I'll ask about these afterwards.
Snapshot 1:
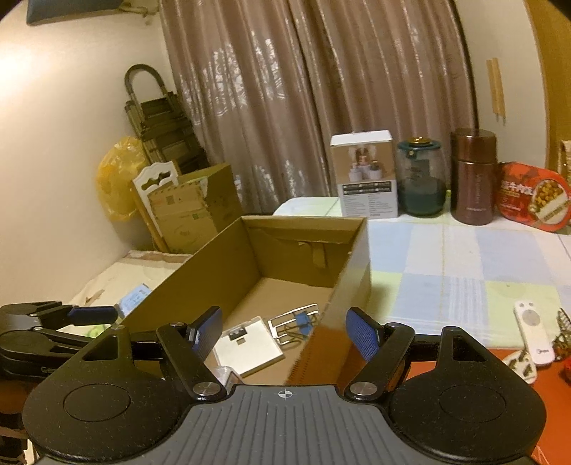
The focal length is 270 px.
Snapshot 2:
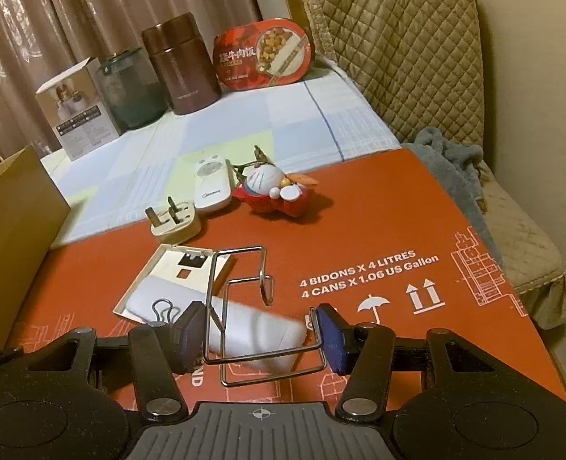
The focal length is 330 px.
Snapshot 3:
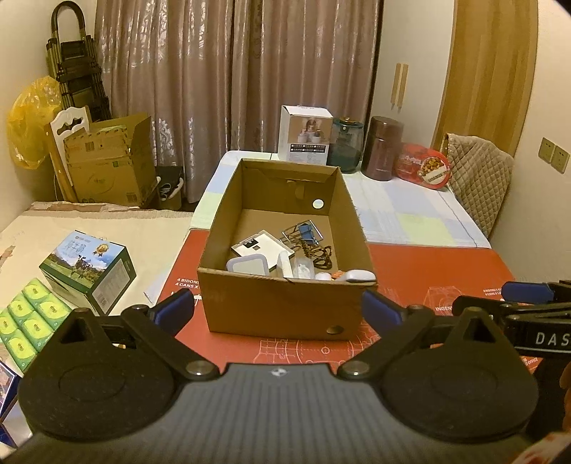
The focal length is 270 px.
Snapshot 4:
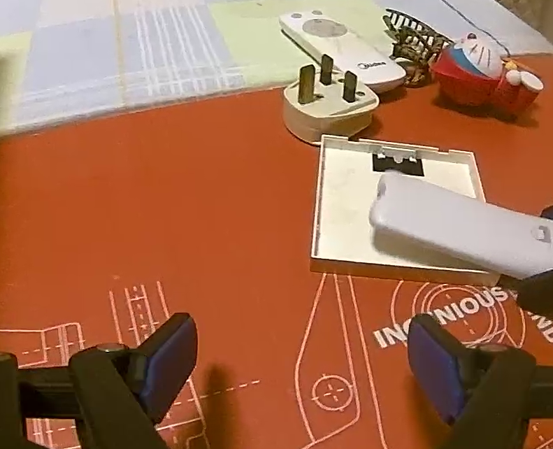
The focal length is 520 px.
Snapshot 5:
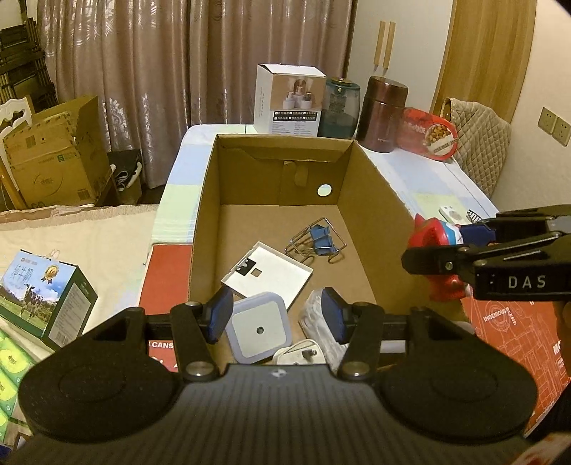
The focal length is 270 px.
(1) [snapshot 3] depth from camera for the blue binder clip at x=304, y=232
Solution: 53.1cm.
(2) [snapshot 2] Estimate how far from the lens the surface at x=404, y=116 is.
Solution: 72.1cm.
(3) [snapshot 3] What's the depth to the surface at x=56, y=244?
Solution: 84.0cm.
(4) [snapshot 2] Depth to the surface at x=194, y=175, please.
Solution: 39.8cm.
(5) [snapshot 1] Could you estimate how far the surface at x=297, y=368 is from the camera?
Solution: 18.0cm.
